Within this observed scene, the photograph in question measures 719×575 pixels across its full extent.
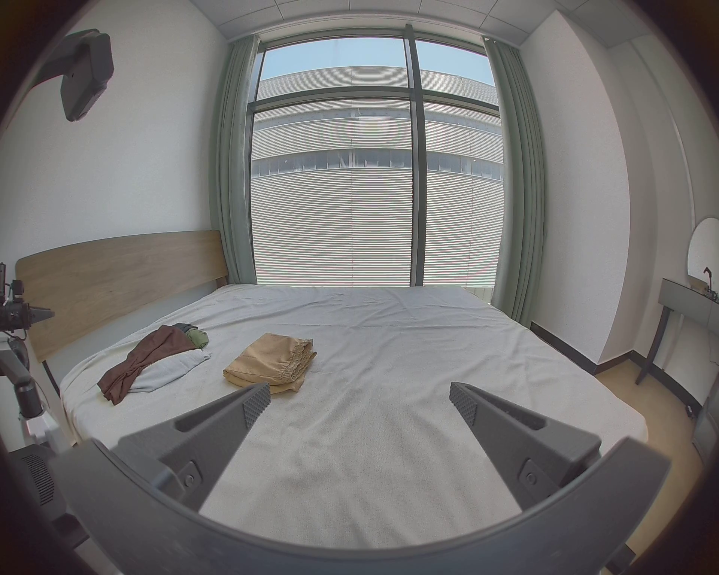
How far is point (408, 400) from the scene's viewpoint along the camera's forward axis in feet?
1.383

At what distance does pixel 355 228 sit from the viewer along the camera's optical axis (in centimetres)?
150.5

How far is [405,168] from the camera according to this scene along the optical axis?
1.384 m

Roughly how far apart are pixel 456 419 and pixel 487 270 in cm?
145.0

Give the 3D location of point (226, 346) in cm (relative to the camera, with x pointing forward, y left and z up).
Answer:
(63.9, 50.7, -22.7)

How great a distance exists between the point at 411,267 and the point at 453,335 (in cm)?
88.8

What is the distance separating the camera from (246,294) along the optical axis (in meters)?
1.265

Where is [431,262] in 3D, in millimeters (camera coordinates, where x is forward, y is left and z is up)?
(1470, -570, 195)

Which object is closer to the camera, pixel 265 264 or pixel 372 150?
pixel 372 150

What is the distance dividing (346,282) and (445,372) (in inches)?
46.48

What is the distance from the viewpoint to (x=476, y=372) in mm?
500

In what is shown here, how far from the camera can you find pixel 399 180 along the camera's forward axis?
1.413 metres

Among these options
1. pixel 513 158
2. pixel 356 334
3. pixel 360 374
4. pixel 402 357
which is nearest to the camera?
pixel 360 374

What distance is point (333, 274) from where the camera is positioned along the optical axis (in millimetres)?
1590

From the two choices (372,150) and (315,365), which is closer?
(315,365)

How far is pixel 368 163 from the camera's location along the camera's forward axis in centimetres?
137.7

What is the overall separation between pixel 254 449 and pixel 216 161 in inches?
74.99

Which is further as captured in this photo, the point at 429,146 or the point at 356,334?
the point at 429,146

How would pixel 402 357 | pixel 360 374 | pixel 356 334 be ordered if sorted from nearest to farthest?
1. pixel 360 374
2. pixel 402 357
3. pixel 356 334

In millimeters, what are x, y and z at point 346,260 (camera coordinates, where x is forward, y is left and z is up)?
(1564, 100, 219)

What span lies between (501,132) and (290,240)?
6.609 ft

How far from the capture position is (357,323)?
2.818 feet

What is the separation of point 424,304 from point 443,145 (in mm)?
1250
